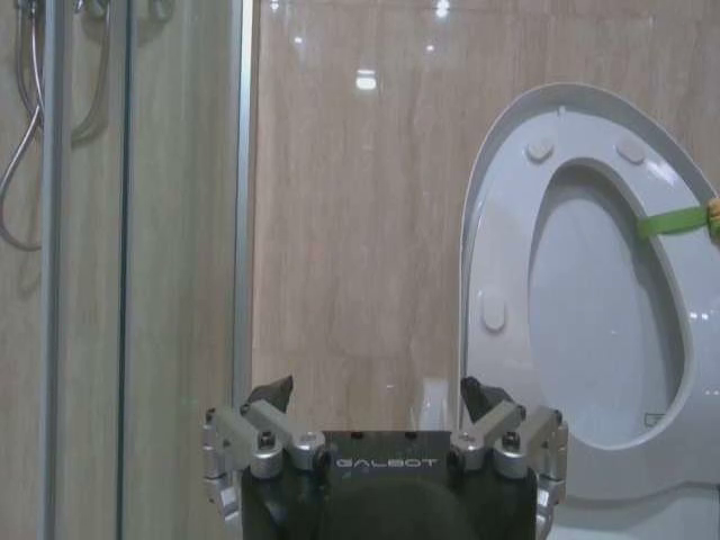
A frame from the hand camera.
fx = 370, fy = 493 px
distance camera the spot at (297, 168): That's 33.1 inches.
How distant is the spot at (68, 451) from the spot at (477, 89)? They're about 43.9 inches apart.
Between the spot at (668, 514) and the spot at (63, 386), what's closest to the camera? Pretty sure it's the spot at (668, 514).
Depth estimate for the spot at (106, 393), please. Depth: 31.9 inches.
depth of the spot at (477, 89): The spot at (477, 89) sits about 32.1 inches away.
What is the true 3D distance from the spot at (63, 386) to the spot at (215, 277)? 17.4 inches or so.
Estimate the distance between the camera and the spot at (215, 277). The depth is 29.1 inches.
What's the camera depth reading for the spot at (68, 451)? It's 32.2 inches away.
